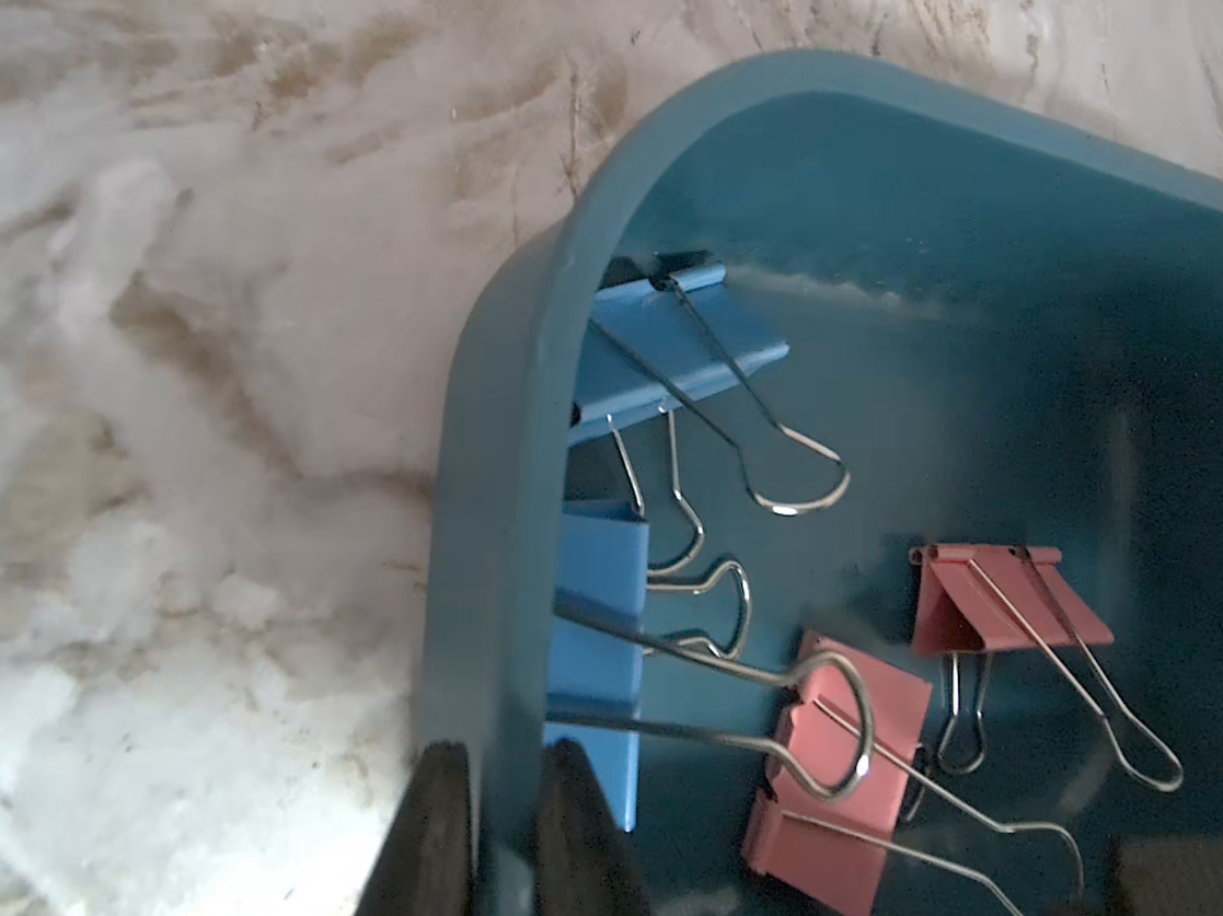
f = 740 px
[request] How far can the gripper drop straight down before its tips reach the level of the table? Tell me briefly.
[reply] The drop is 5.2 cm.
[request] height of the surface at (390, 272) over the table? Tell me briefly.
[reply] Its height is 0.0 cm.
